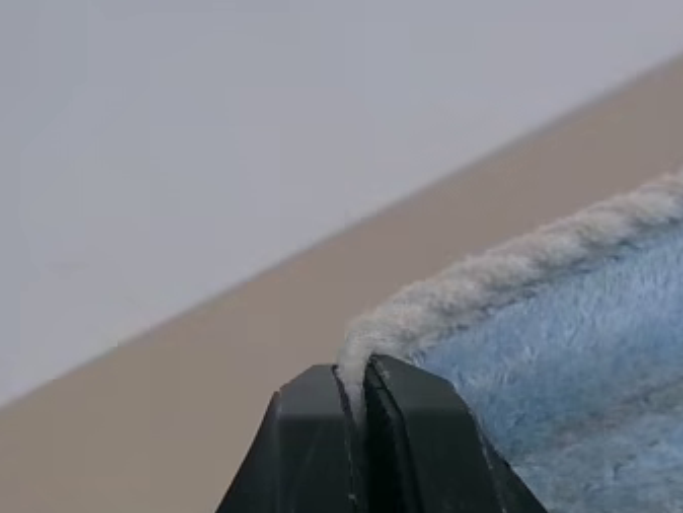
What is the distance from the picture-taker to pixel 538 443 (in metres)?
0.10

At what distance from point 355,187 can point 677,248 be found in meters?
0.49

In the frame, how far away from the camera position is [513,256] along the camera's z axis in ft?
0.31

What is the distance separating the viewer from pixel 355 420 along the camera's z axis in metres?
0.09

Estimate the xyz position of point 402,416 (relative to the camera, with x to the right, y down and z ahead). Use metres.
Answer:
(0.006, 0.016, 0.078)

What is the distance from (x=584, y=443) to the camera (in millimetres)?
102

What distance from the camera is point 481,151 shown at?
61.4 centimetres

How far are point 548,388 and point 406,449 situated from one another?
0.03 meters

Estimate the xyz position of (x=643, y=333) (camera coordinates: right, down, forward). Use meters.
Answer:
(0.037, 0.010, 0.100)

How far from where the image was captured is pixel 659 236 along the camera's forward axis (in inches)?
3.78

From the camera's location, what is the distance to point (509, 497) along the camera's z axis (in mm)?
71

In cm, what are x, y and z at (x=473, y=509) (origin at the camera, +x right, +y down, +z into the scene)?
(1.1, 2.2, 6.8)

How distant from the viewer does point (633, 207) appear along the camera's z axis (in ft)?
0.31

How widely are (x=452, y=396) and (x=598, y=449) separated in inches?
1.24

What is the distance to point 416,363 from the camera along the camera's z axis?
9.4cm
